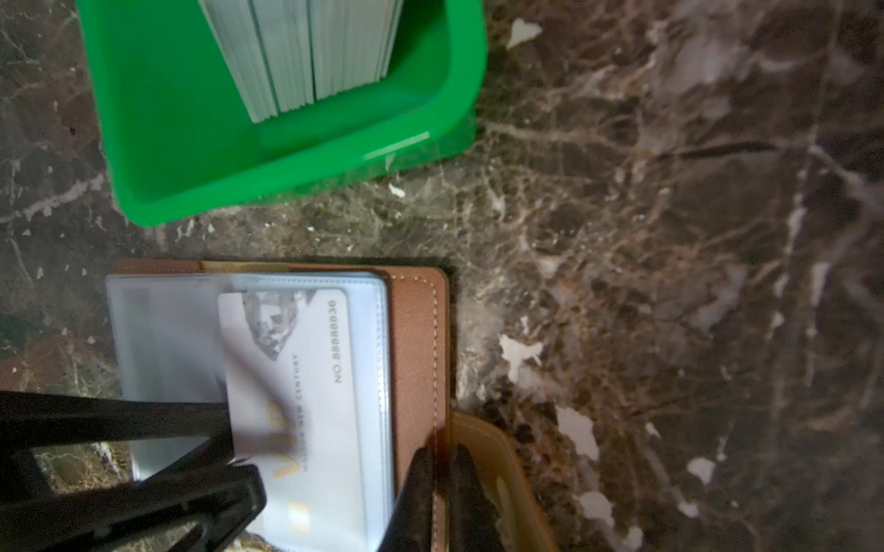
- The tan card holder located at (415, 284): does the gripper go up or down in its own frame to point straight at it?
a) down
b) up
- b
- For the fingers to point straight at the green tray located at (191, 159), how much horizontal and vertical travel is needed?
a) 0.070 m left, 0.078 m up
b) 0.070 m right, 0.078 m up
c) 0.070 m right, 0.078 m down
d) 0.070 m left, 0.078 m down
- a
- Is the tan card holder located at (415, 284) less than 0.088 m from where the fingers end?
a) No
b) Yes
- b
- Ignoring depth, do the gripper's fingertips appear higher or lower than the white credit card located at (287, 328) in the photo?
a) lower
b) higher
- a
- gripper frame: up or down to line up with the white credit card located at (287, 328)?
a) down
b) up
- b
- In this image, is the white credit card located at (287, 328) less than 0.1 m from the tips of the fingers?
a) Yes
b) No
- a
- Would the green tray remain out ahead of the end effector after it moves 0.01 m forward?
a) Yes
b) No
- a
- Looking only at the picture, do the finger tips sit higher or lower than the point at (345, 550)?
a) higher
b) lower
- a
